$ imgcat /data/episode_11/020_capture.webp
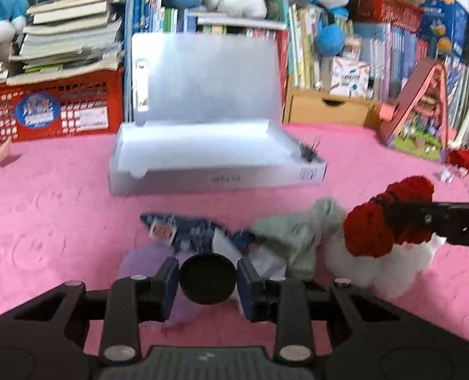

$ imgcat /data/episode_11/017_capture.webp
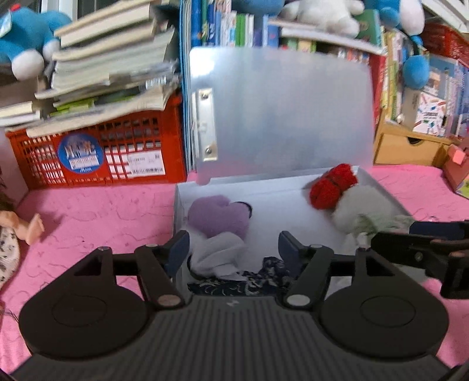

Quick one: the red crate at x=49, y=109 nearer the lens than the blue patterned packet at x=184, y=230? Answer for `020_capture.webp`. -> no
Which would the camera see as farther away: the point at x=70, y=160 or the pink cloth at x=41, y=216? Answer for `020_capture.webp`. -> point at x=70, y=160
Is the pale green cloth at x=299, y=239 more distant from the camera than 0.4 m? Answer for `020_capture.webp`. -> no
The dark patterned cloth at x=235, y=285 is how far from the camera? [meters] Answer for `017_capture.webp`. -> 0.165
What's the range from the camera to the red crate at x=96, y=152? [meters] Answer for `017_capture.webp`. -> 0.309
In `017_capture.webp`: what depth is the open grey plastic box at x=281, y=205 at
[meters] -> 0.292
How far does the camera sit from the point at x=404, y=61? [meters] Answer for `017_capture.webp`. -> 0.322
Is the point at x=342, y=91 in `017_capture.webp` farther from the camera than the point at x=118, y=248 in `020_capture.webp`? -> yes
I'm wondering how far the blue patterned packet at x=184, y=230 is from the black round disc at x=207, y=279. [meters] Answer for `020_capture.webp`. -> 0.094
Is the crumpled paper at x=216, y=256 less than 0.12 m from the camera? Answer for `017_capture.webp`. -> no
